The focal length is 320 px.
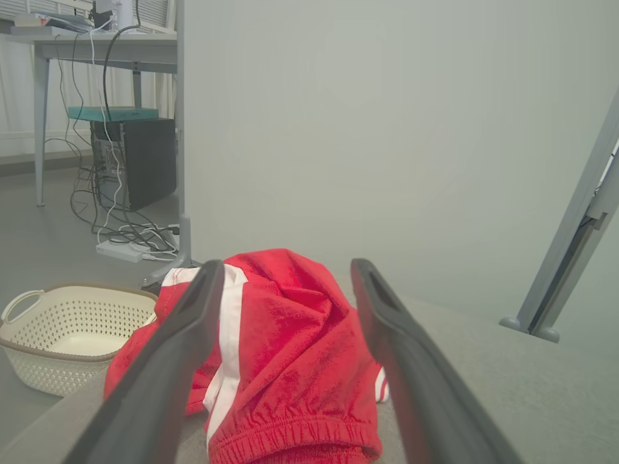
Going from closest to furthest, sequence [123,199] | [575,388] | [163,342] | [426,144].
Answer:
[163,342]
[575,388]
[426,144]
[123,199]

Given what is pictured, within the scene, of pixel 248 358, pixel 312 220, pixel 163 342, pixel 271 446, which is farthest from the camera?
pixel 312 220

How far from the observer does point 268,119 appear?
2.715ft

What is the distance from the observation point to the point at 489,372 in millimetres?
326

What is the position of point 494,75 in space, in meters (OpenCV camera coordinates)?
(0.345, -0.294, 0.611)

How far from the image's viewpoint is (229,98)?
859mm

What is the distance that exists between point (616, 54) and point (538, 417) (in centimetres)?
61.3

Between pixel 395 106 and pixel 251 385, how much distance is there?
65.8cm

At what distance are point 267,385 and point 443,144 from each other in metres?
0.63

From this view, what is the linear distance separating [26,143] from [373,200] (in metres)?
2.42

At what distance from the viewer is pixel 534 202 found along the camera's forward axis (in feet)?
2.10

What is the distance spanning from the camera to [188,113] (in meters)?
0.93

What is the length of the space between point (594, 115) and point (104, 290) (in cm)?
106.1

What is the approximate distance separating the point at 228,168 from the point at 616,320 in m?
0.98

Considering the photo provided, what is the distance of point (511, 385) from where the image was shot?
31.3 cm

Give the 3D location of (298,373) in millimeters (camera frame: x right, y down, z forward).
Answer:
(-8, 94, 205)

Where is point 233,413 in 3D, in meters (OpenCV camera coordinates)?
(-0.047, 0.113, 0.187)

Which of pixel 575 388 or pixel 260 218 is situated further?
pixel 260 218

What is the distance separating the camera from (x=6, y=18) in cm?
168.5

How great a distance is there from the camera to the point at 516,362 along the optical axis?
35.0 centimetres

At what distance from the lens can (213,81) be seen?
863 mm

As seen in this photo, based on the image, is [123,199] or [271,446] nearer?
[271,446]

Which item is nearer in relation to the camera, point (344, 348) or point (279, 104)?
point (344, 348)
